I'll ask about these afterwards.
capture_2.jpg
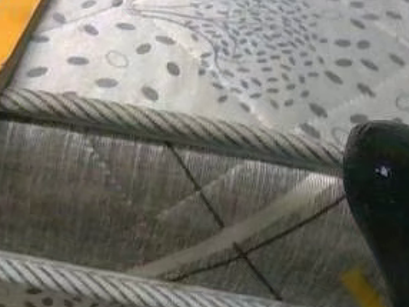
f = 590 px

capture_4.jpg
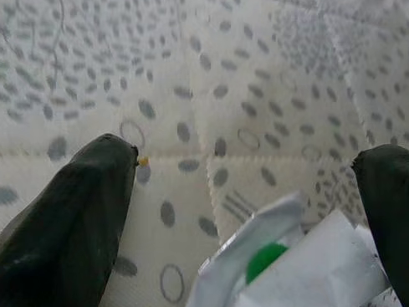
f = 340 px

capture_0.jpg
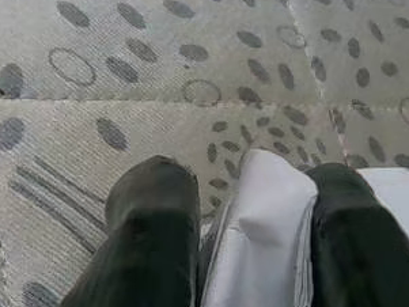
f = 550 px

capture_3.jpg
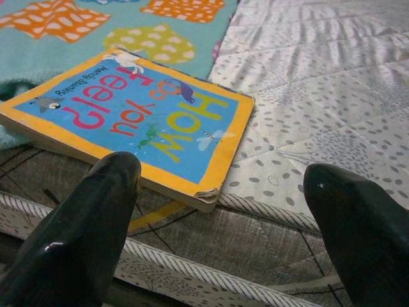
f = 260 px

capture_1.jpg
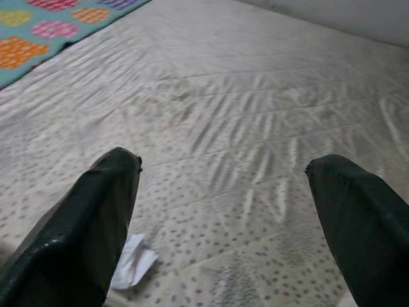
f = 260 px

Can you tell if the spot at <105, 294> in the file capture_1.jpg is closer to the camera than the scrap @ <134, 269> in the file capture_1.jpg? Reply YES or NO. YES
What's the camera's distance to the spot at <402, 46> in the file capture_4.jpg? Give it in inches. 9.4
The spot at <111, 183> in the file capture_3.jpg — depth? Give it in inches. 2.9
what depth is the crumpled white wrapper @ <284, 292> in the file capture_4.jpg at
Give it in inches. 3.6
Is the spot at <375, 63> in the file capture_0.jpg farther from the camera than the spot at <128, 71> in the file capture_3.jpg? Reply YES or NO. NO
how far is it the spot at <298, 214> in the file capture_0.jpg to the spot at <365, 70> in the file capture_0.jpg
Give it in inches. 4.6
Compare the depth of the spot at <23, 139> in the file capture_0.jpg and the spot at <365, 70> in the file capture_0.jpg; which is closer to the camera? spot at <23, 139> in the file capture_0.jpg
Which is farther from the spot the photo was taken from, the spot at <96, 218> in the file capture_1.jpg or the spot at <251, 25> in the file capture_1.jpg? spot at <251, 25> in the file capture_1.jpg
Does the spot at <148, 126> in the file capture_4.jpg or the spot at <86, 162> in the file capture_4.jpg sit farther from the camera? spot at <148, 126> in the file capture_4.jpg
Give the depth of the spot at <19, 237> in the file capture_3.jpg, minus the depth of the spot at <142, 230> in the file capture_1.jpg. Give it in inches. -3.7
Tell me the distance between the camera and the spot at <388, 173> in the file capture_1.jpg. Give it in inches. 23.9
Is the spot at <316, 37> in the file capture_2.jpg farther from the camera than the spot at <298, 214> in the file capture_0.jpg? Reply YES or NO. YES
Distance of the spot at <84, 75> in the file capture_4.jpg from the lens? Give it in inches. 5.0
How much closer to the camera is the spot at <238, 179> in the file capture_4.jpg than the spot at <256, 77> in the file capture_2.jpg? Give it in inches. 4.5
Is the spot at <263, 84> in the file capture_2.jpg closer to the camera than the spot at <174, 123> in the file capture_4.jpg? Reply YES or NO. NO
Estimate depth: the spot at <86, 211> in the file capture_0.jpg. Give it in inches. 4.5
